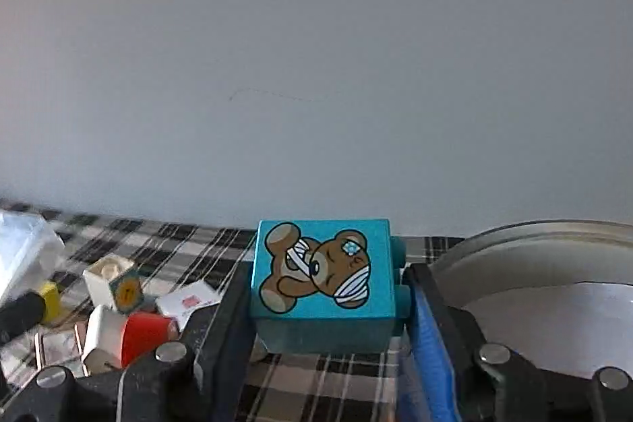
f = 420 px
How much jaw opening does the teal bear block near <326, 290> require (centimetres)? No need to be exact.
4cm
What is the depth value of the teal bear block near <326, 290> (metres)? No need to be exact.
0.10m
